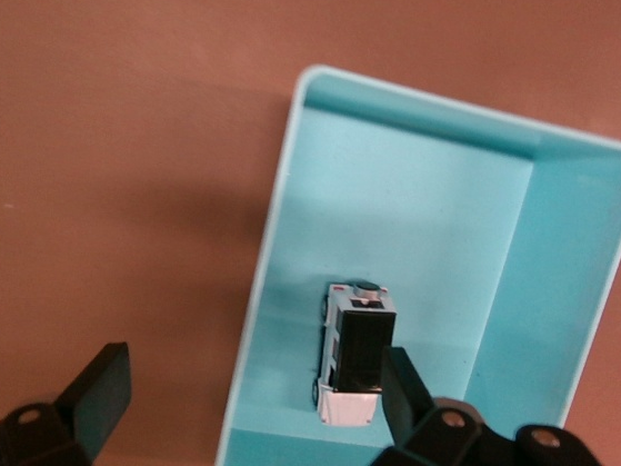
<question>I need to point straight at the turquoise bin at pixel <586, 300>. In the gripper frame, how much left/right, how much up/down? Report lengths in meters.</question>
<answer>To center the turquoise bin at pixel <586, 300> on the tool axis, the gripper moves 0.231 m right and 0.031 m down.</answer>
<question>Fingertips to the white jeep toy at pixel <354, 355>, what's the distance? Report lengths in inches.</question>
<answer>Estimated at 7.4 in.</answer>
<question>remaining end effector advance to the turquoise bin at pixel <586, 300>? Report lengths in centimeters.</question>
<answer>14.5 cm in the pointing direction.</answer>
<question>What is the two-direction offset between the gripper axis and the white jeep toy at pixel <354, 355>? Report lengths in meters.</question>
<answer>It's 0.064 m right and 0.078 m down in the gripper's frame.</answer>
